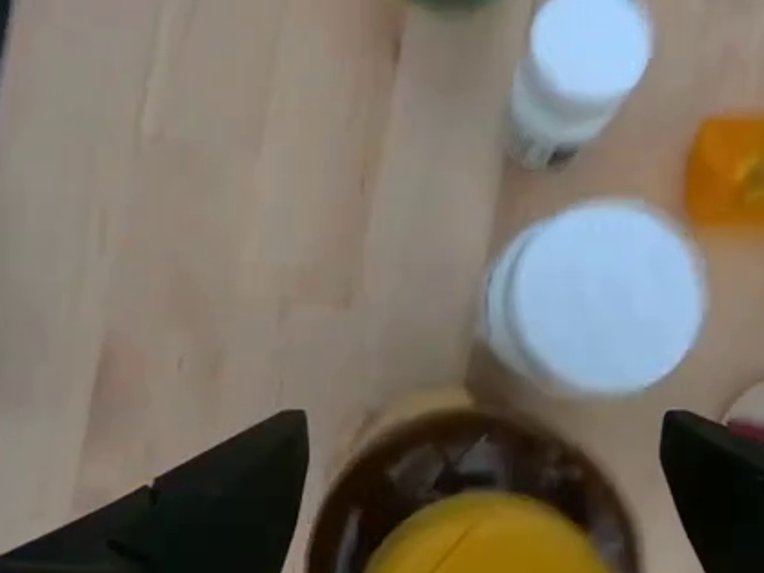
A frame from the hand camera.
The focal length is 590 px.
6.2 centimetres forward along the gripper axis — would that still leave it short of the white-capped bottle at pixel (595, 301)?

No.

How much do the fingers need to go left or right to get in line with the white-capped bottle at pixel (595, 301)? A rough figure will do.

Right by 2 centimetres.

